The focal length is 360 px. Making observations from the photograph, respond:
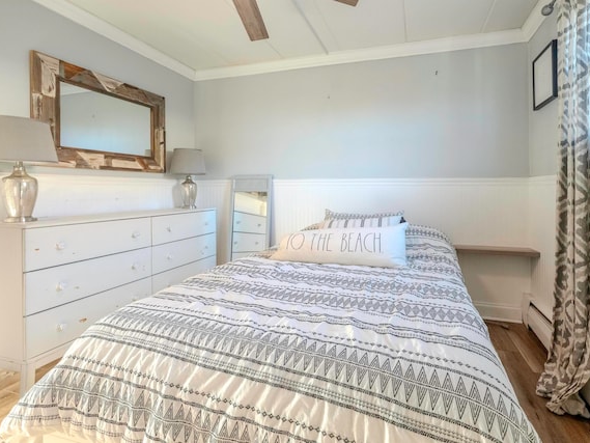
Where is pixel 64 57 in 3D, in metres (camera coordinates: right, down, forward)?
(-1.53, -1.09, 2.34)

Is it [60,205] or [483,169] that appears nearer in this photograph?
[60,205]

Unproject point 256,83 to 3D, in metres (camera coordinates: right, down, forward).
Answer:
(-0.37, -1.33, 3.42)

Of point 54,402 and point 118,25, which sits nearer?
point 54,402

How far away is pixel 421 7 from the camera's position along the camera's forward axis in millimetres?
2405

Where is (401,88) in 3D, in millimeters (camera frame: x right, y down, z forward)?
(892, -1110, 2998)

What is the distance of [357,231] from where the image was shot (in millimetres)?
2050

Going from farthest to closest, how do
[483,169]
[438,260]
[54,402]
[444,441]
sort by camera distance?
[483,169]
[438,260]
[54,402]
[444,441]

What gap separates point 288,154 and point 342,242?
1.56 meters

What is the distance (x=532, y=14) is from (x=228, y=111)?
254 centimetres

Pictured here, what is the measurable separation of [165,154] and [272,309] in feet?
8.28

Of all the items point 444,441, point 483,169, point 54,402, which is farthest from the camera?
point 483,169

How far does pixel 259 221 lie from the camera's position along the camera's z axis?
11.2 feet

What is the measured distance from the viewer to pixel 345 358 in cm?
89

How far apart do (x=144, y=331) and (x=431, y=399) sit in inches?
32.0

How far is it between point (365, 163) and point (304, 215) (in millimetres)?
718

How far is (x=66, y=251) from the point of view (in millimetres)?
1948

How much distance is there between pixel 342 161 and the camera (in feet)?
10.4

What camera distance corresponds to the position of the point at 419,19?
255cm

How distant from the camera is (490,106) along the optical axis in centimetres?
281

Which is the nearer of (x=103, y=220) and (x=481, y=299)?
(x=103, y=220)

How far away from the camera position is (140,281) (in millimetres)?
2499

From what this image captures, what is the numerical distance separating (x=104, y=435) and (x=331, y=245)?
137 cm
